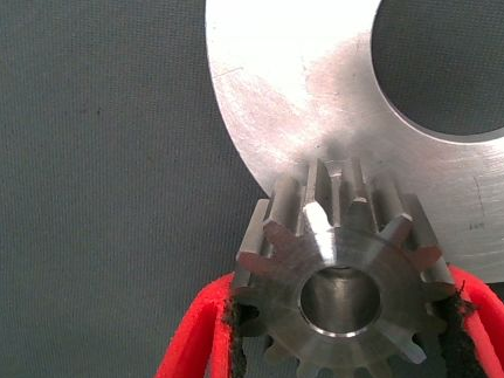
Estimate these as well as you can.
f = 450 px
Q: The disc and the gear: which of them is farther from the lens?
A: the disc
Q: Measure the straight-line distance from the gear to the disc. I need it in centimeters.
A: 5.2cm
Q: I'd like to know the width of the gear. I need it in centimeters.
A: 4.0cm
